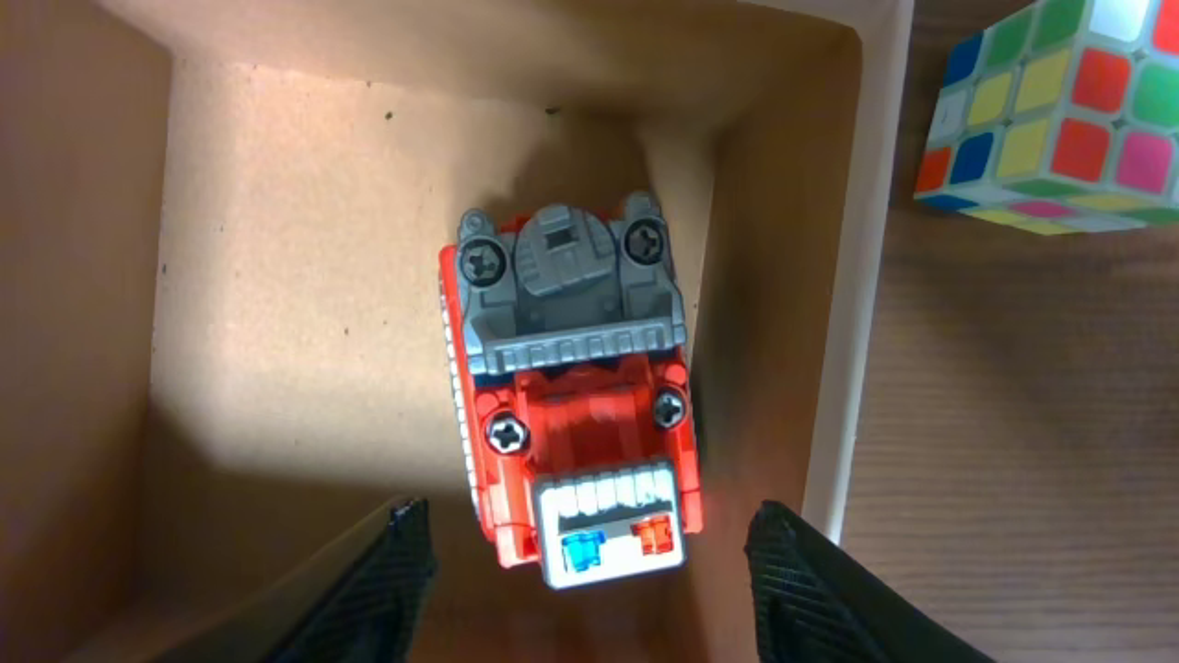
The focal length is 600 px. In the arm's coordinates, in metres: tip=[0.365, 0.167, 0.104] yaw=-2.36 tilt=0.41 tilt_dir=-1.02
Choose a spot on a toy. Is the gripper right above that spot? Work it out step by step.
Toy: pixel (562, 302)
Going straight down, the gripper lands at: (566, 479)
Error right in the image ~ 0.000 m
Error up in the image ~ 0.040 m
Image right, in the arm's axes = (cos(yaw), sin(yaw)) = (cos(-2.36), sin(-2.36)) = (-0.710, -0.704)
Image up, in the arm's axes = (-sin(yaw), cos(yaw)) = (0.704, -0.710)
Move = error right * image right + error up * image up = 0.000 * (-0.710, -0.704) + 0.040 * (0.704, -0.710) = (0.028, -0.028) m
New position = tip + move = (0.365, 0.167) + (0.028, -0.028) = (0.393, 0.139) m
Distance to move = sqrt(0.028**2 + (-0.028)**2) = 0.040 m
Lined up (within 0.02 m)? 0.040 >= 0.02, so no
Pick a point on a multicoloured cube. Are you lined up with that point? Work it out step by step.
Multicoloured cube: pixel (1050, 159)
Going straight down, the gripper lands at: (566, 479)
Error right in the image ~ 0.133 m
Error up in the image ~ 0.080 m
Image right, in the arm's axes = (cos(yaw), sin(yaw)) = (cos(-2.36), sin(-2.36)) = (-0.710, -0.704)
Image up, in the arm's axes = (-sin(yaw), cos(yaw)) = (0.704, -0.710)
Move = error right * image right + error up * image up = 0.133 * (-0.710, -0.704) + 0.080 * (0.704, -0.710) = (-0.038, -0.150) m
New position = tip + move = (0.365, 0.167) + (-0.038, -0.150) = (0.327, 0.017) m
Distance to move = sqrt((-0.038)**2 + (-0.150)**2) = 0.155 m
Lined up (within 0.02 m)? 0.155 >= 0.02, so no
